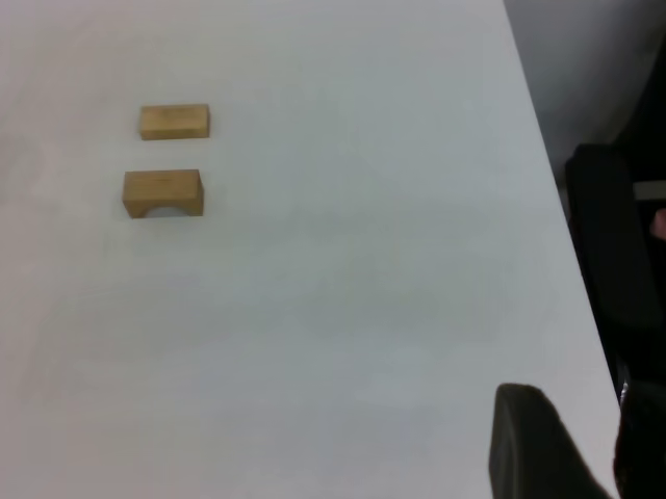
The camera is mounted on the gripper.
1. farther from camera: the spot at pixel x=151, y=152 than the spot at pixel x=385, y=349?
yes
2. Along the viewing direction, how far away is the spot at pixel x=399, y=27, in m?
approximately 0.670 meters
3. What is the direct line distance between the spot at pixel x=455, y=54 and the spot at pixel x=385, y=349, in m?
approximately 0.334 meters
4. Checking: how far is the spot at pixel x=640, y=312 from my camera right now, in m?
approximately 0.664 meters
